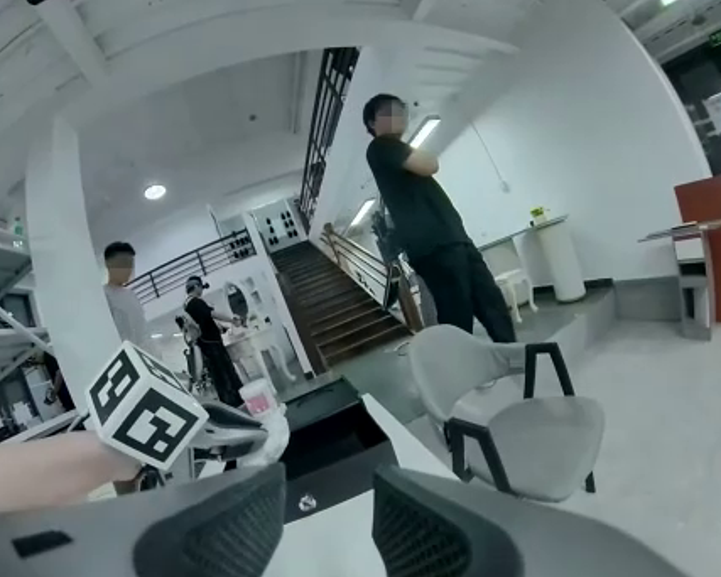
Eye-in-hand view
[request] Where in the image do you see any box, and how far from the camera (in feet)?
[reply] (338, 420), 1.2 ft
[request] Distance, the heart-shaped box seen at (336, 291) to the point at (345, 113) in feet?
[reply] Not found
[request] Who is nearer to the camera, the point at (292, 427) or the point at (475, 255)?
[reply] The point at (292, 427)
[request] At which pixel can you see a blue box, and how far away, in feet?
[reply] No blue box visible
